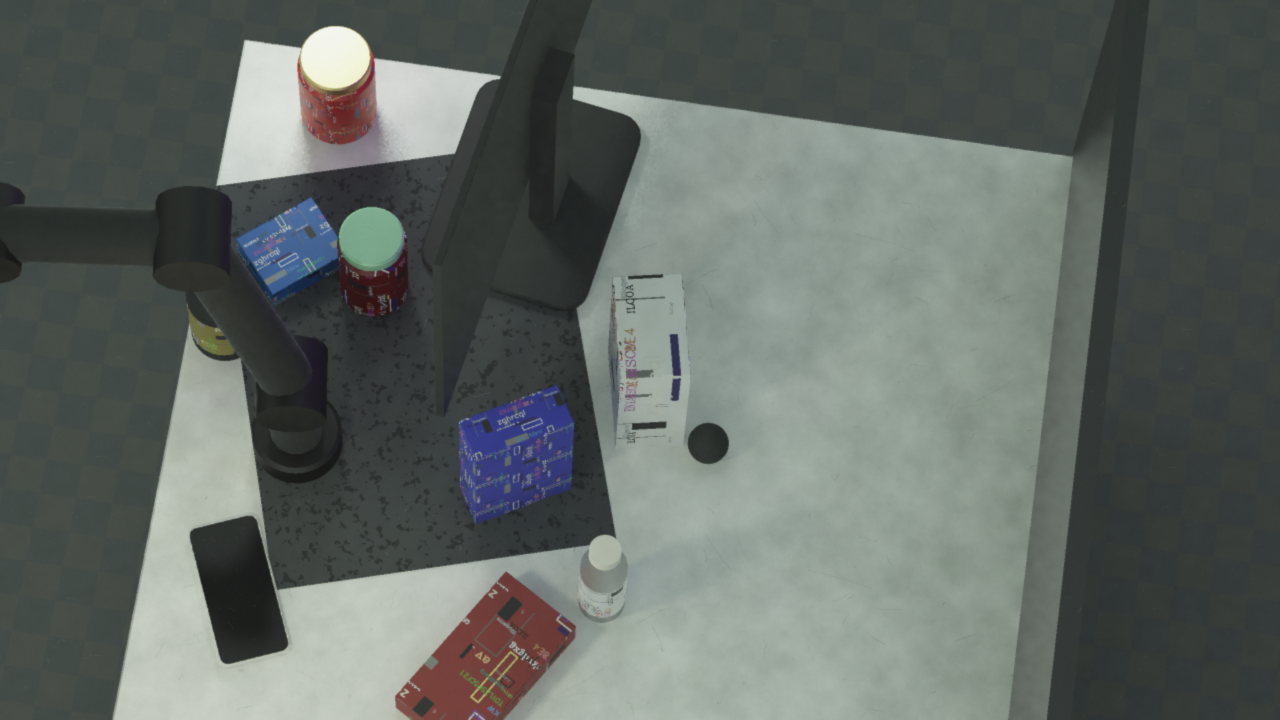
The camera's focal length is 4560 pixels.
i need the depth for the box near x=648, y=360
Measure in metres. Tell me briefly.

The box near x=648, y=360 sits about 4.23 m away.

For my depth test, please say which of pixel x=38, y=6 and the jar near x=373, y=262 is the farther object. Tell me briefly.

The farther one is pixel x=38, y=6.

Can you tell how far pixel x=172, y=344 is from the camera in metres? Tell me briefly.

The camera is 5.09 m from pixel x=172, y=344.

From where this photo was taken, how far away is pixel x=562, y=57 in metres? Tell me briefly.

4.23 m.

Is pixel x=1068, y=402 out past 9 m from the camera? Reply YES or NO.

NO

